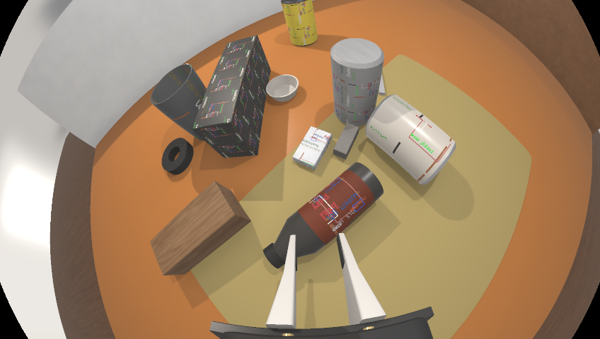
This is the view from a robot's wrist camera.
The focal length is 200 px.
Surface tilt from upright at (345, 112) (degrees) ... 0
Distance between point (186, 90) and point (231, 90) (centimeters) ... 7
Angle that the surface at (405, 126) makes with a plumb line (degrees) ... 66
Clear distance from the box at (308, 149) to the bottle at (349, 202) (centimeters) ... 4
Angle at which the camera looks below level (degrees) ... 66
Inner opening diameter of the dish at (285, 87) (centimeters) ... 6
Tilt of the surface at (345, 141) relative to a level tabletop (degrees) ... 0
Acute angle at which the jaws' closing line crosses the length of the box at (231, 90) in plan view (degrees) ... 88
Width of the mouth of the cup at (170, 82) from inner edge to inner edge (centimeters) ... 8
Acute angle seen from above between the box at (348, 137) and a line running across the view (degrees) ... 61
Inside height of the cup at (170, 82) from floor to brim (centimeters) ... 12
